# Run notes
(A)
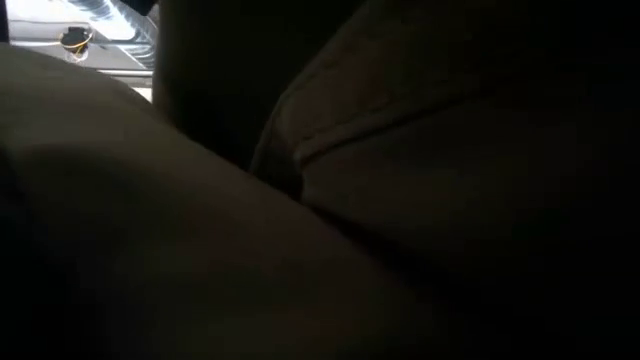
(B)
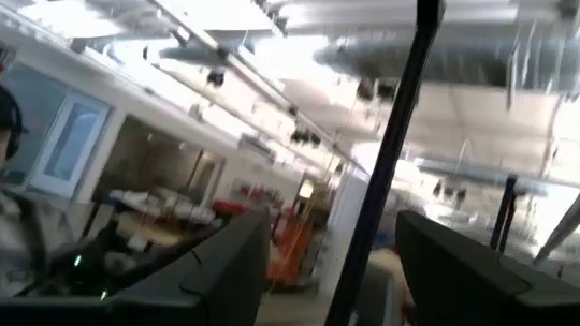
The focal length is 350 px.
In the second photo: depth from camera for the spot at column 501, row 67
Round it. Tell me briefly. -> Estimated at 2.4m.
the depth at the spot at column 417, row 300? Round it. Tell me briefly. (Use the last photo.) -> Approximately 0.1m.
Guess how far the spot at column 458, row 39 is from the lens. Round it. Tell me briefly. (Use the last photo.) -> Roughly 2.4m.
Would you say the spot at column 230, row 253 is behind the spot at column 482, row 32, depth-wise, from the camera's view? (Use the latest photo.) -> No.
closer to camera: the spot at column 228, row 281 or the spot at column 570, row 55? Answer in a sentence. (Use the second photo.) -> The spot at column 228, row 281 is closest.
